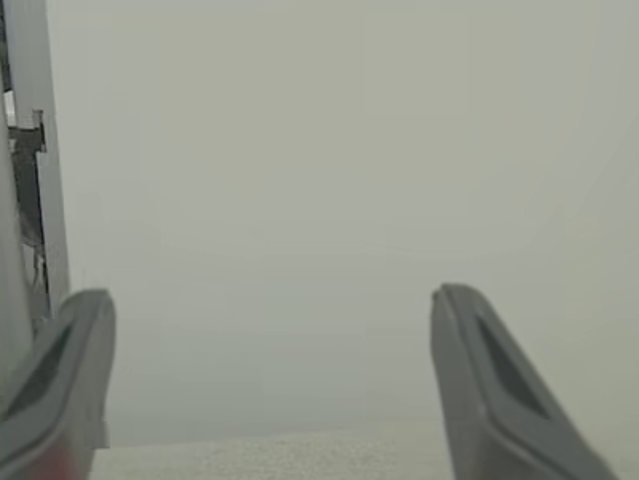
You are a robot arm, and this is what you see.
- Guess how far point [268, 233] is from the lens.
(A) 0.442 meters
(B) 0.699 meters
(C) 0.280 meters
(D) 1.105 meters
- B
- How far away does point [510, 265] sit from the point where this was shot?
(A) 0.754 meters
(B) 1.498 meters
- A
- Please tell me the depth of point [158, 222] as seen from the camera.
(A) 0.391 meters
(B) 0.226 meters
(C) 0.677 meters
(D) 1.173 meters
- C
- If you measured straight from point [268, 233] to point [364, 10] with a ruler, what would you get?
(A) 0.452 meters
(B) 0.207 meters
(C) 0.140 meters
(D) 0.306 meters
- B
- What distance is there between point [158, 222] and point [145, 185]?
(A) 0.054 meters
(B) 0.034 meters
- B
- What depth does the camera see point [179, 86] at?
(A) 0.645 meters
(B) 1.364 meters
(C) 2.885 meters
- A
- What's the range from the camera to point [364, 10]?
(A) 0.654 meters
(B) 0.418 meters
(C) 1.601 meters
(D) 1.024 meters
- A
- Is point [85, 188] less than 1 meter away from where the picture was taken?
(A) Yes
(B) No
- A
